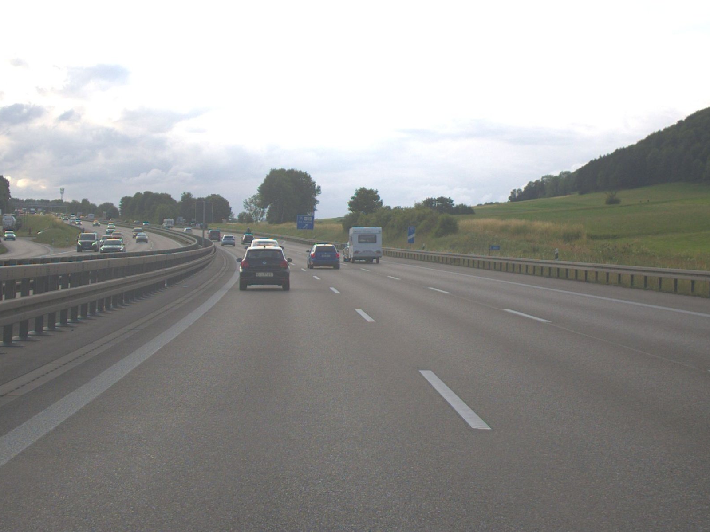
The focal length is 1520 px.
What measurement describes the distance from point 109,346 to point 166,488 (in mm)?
14265

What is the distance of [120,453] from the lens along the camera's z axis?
1151 cm

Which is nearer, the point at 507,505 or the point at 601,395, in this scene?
the point at 507,505

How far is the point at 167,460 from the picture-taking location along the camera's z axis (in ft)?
36.5

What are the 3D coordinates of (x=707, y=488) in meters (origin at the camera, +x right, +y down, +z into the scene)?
(2.33, 1.47, 10.12)

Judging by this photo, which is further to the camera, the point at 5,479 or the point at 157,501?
the point at 5,479

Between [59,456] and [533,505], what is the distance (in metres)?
3.80

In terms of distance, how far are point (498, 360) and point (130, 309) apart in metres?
15.2

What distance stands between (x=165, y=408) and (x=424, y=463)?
170 inches

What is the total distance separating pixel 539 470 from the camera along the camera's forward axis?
427 inches

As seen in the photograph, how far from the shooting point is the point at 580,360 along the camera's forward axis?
70.8 feet

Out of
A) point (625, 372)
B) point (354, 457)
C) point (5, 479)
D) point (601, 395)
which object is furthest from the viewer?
point (625, 372)

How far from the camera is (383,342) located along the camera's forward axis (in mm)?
25509

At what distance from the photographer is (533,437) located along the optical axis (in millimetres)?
12691

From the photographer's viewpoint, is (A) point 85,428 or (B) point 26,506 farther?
(A) point 85,428

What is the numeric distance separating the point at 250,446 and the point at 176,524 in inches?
134

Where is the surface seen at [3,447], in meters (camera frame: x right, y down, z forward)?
(-2.73, 1.40, 11.76)

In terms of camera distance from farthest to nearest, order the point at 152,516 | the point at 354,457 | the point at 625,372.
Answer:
1. the point at 625,372
2. the point at 354,457
3. the point at 152,516

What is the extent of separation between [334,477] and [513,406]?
17.0ft

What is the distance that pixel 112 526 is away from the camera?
27.9 feet

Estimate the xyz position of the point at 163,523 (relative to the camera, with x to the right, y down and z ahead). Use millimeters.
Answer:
(-1098, 1472, 8726)

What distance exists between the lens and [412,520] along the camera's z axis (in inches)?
345

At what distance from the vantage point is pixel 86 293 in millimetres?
26616
